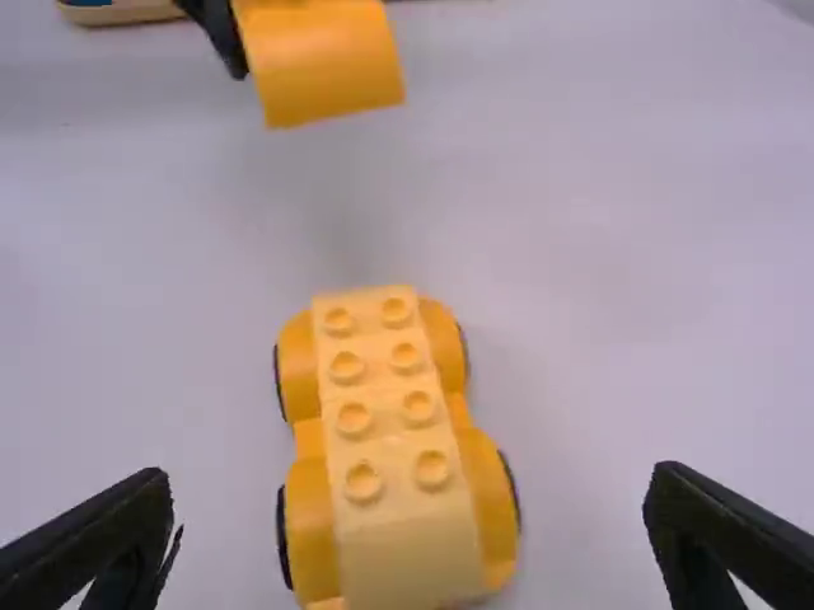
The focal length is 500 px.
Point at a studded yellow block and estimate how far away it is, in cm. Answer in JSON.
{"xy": [411, 530], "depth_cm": 11.4}
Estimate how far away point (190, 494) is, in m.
0.156
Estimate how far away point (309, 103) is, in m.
0.111
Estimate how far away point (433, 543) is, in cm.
11.4
